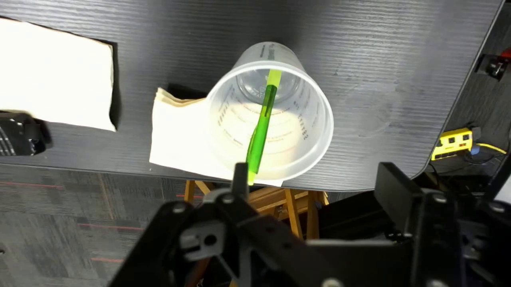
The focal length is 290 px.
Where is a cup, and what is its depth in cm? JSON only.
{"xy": [300, 130], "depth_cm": 25.7}
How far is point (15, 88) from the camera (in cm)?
32.2
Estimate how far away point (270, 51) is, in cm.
23.8
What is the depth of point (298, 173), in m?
0.222
